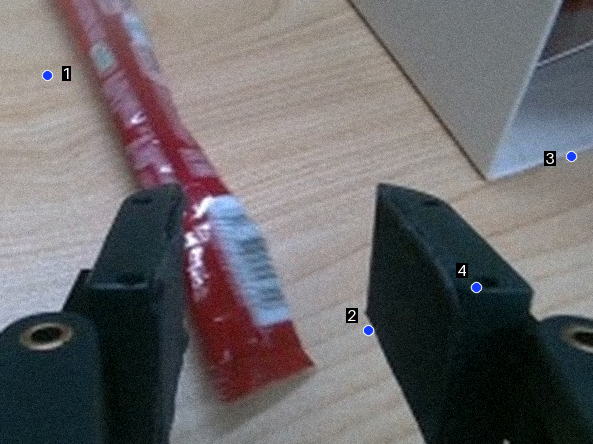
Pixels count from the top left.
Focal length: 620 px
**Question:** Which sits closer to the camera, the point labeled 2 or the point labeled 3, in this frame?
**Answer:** The point labeled 2 is closer.

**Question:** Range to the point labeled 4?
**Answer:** Looks like 7.6 cm.

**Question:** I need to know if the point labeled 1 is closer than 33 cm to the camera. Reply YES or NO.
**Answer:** YES

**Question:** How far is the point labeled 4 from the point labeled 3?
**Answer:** Roughly 14.9 cm in a straight line.

